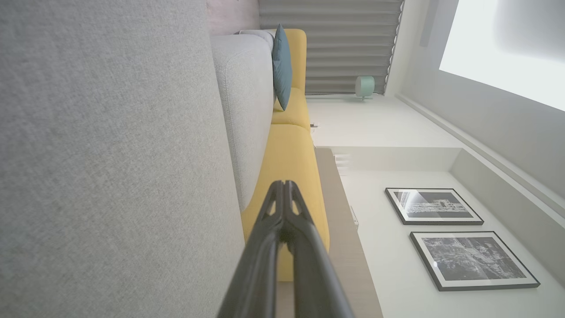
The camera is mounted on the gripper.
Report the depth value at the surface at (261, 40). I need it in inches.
49.6 in

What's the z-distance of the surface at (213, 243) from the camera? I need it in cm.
33.5 cm

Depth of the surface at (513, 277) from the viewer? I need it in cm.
114.8 cm

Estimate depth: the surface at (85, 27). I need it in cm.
12.7 cm

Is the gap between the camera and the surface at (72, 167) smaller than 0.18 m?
Yep

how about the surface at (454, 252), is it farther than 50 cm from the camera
Yep

